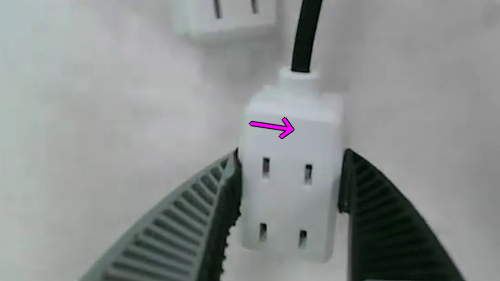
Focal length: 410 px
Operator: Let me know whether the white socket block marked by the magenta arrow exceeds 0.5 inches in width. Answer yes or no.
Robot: yes
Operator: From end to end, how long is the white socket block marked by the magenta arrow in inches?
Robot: It's 2.0 inches long.
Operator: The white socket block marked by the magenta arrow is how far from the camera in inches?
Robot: I'd say 4.2 inches.
